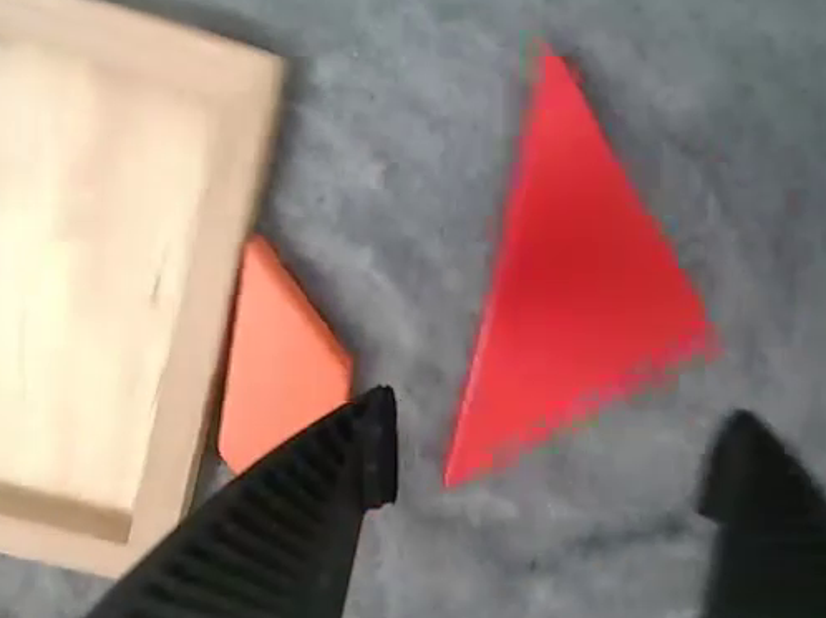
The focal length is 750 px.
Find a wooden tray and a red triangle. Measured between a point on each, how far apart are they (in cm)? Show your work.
Wooden tray: pixel (92, 136), depth ~ 15.4 cm
Red triangle: pixel (592, 310), depth ~ 16.4 cm
Difference across the image ~ 11.0 cm
Depth difference = 16.4 - 15.4 = 1.0 cm
Distance = sqrt(difference across the image**2 + depth difference**2) = sqrt(11.0**2 + 1.0**2) = 11.0 cm
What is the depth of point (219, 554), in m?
0.09
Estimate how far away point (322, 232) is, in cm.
16.4
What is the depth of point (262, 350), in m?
0.16
